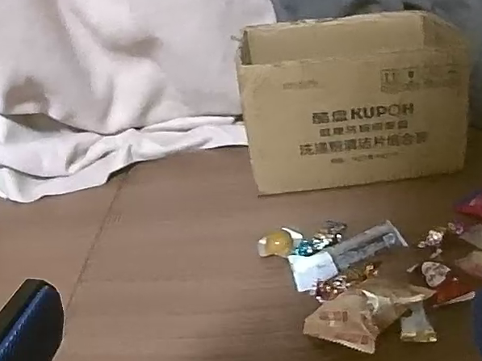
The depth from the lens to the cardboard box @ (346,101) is 478mm.
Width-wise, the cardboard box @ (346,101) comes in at 226mm.
